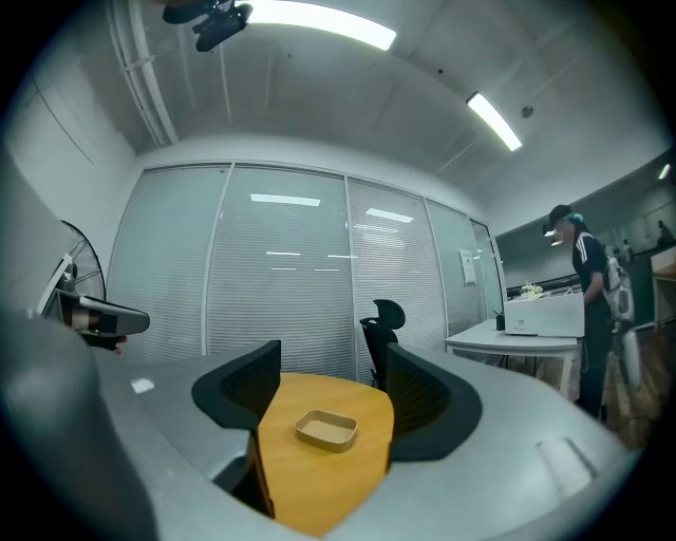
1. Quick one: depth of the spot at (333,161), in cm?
It's 144.7 centimetres away.
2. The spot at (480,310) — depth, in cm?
The camera is 170.2 centimetres from the spot at (480,310).
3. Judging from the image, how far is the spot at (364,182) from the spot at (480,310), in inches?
Looks like 86.5 inches.
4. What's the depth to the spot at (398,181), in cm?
167.4 centimetres.
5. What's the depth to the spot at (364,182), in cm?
The depth is 149.9 centimetres.
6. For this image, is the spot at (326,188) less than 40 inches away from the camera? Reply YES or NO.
NO
